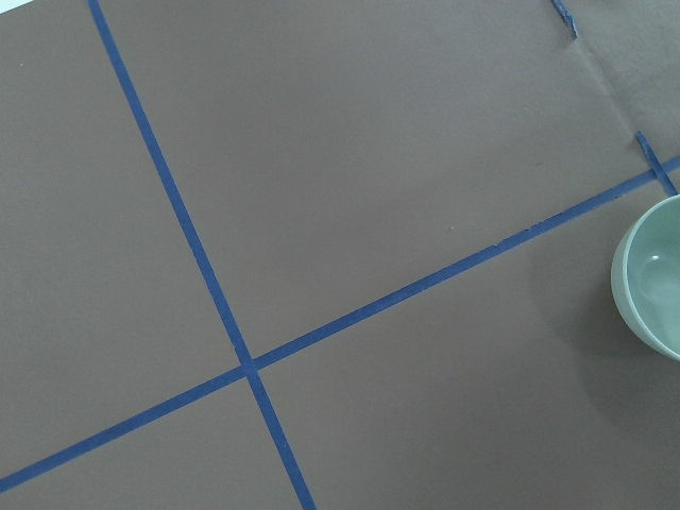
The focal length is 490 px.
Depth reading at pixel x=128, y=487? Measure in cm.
39.0 centimeters
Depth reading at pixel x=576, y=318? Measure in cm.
41.9 centimeters
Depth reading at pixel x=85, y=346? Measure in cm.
40.9 centimeters
